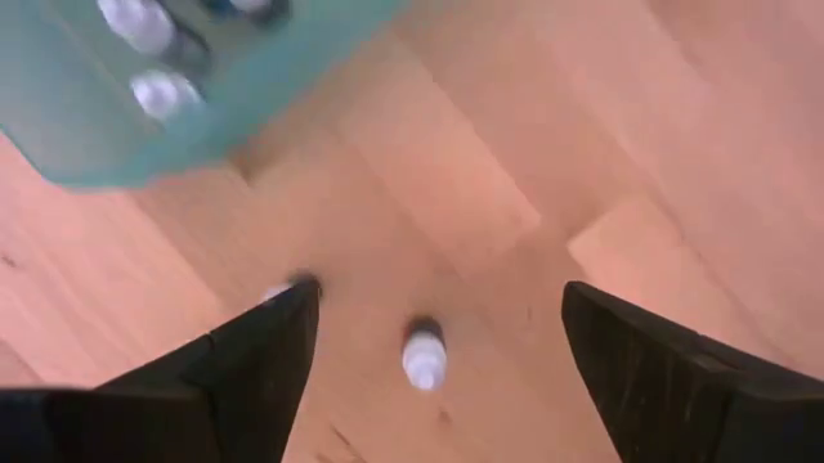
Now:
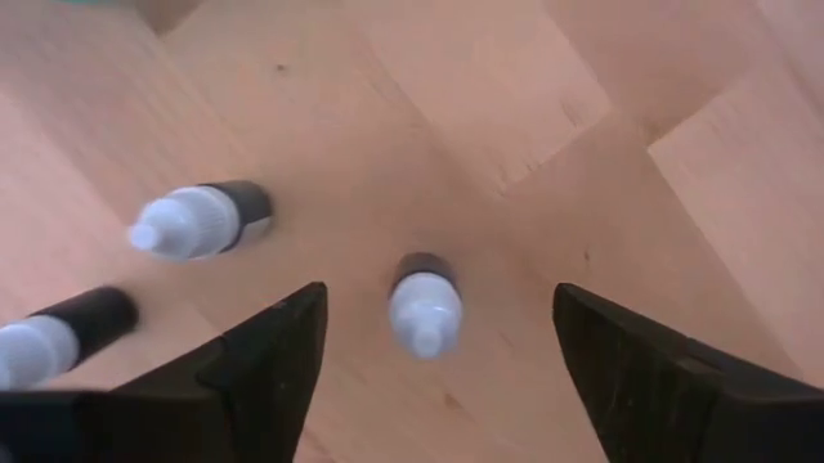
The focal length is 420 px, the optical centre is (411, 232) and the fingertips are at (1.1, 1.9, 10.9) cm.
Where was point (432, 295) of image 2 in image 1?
[428, 350]
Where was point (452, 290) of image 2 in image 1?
[440, 345]
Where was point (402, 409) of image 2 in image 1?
[410, 423]
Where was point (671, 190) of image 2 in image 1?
[583, 271]
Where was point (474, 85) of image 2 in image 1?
[450, 204]
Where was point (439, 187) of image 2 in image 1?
[431, 270]
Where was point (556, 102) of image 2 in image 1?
[504, 214]
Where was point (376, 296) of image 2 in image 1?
[390, 344]
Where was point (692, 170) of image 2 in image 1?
[596, 257]
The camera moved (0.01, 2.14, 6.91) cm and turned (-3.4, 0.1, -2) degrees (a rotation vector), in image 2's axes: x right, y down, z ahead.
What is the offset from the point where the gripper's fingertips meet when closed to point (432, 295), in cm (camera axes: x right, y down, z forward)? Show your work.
Match in image 1: (428, 350)
Lens distortion: small
Without the rotation = (428, 350) rotated by (3.4, -0.1, 2) degrees = (423, 324)
Parallax in y = 324 − 295 = 29 px
Pixels from centre = 324 − 232 = 92 px
Depth = (focal length × move down − pixels from centre × move ahead) / parallax = (420 × 2.14 − 92 × 6.91) / 29 = (898.8 − 635.72) / 29 = 263.08 / 29 = 9.1 cm
Right of the camera = (x − centre x) × depth / focal length = (432 − 411) × 9.1 / 420 = 0.5 cm
Down from the camera = (y − centre y) × depth / focal length = (295 − 232) × 9.1 / 420 = 1.4 cm
From the fingertips = (right, down, depth) − fingertips = (0.5, 1.4, 9.1) − (1.1, 1.9, 10.9) = (-0.6, -0.5, -1.8) cm
Between the fingers? maybe
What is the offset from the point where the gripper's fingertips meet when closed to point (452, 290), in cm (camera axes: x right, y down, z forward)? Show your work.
Match in image 1: (440, 345)
Lens distortion: small
Without the rotation = (440, 345) rotated by (3.4, -0.1, 2) degrees = (435, 320)
Parallax in y = 320 − 290 = 30 px
Pixels from centre = 320 − 232 = 88 px
Depth = (focal length × move down − pixels from centre × move ahead) / parallax = (420 × 2.14 − 88 × 6.91) / 30 = (898.8 − 608.08) / 30 = 290.72 / 30 = 9.7 cm
Right of the camera = (x − centre x) × depth / focal length = (452 − 411) × 9.7 / 420 = 0.9 cm
Down from the camera = (y − centre y) × depth / focal length = (290 − 232) × 9.7 / 420 = 1.3 cm
From the fingertips = (right, down, depth) − fingertips = (0.9, 1.3, 9.7) − (1.1, 1.9, 10.9) = (-0.2, -0.6, -1.2) cm
Between the fingers? yes
